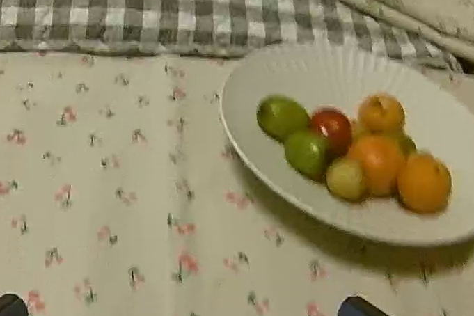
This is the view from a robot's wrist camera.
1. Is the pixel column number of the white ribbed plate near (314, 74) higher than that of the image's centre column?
yes
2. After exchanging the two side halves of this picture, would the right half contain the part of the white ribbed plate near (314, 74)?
no
